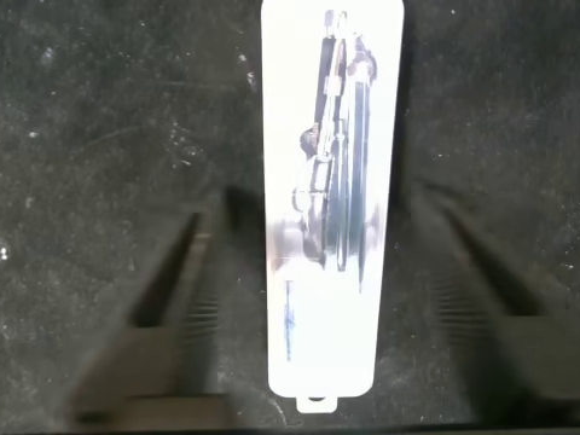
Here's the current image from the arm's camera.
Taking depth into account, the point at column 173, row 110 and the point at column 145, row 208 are 3.3 centimeters apart.
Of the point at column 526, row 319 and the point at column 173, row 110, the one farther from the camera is the point at column 173, row 110.
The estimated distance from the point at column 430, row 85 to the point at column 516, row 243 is 6.2 centimeters.
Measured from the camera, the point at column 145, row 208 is 12.5 centimeters away.
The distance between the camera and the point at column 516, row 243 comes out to 13.3 centimeters.
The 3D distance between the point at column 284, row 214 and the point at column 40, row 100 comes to 7.9 centimeters.
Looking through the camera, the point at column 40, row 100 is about 11.3 centimeters away.
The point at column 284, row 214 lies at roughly 11.0 centimeters from the camera.
